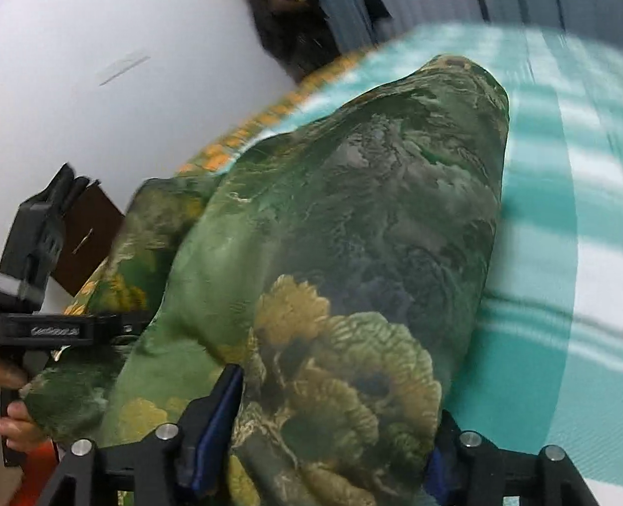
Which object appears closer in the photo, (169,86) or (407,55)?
(407,55)

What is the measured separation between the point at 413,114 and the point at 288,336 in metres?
0.108

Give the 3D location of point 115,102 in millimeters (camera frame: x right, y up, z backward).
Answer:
(-1117, 907, -1337)

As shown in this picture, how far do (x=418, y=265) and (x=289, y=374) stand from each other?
0.164 feet

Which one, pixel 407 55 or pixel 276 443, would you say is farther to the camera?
pixel 407 55

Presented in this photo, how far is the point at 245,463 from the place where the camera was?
69mm

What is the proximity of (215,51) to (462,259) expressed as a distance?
2285 millimetres

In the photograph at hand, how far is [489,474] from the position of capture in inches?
1.93

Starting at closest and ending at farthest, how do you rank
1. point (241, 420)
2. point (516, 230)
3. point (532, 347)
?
1. point (241, 420)
2. point (532, 347)
3. point (516, 230)

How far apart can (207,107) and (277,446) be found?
2.161 metres

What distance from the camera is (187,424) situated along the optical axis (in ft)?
0.233

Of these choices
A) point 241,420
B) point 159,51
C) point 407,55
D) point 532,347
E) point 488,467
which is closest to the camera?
point 488,467

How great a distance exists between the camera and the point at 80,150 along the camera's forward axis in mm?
1257

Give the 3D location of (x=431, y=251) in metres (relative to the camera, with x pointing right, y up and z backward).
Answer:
(0.038, 0.001, -0.093)

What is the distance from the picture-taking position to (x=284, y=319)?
9.0cm

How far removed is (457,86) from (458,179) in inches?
3.12

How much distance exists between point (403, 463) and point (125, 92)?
6.530 feet

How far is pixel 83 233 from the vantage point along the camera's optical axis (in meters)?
1.007

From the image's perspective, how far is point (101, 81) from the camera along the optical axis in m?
1.226

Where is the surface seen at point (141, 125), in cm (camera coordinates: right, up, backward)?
(-100.2, 79.1, -150.9)

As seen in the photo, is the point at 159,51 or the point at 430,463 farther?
the point at 159,51

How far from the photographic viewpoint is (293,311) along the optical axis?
89mm

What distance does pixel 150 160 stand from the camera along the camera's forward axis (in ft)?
5.301
